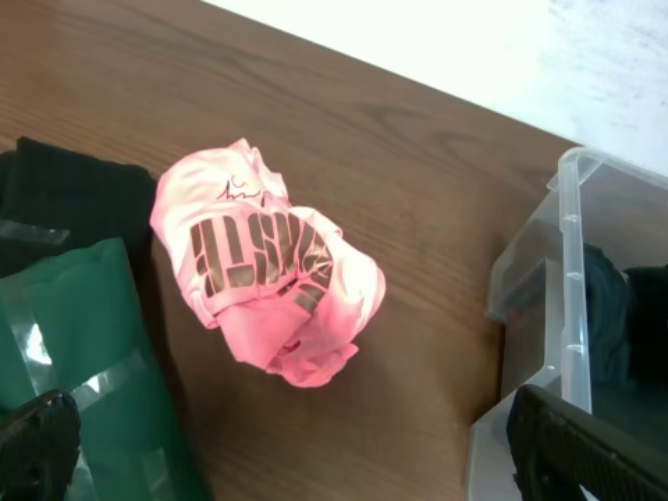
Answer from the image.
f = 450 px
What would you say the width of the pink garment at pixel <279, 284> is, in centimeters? 12.1 cm
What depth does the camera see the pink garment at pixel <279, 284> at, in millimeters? 321 mm
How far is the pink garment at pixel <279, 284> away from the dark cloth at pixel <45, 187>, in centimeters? 18.7 cm
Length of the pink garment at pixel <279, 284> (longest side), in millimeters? 209 mm
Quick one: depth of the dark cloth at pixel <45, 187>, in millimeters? 332 mm
